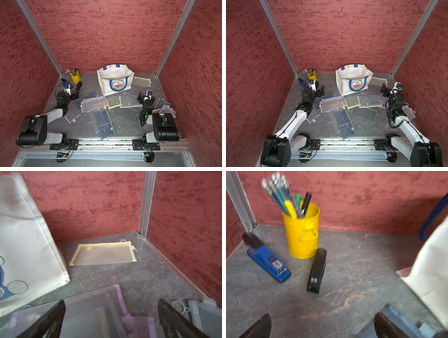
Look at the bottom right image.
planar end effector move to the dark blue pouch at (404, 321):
Right 17 cm; down 12 cm.
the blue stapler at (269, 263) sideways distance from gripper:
Left 12 cm.
